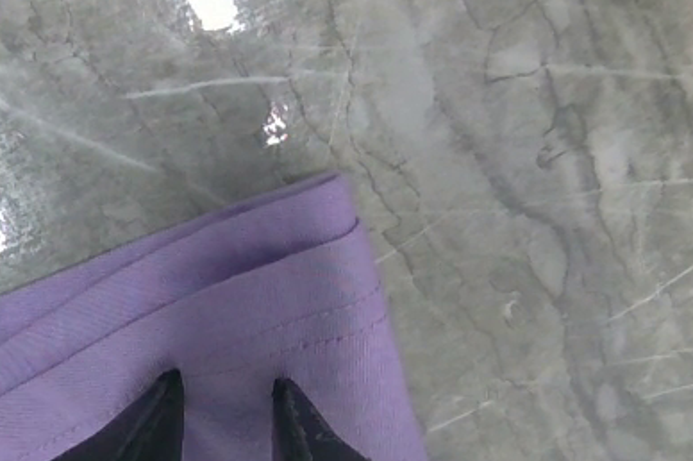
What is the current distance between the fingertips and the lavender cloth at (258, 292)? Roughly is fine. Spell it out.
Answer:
one inch
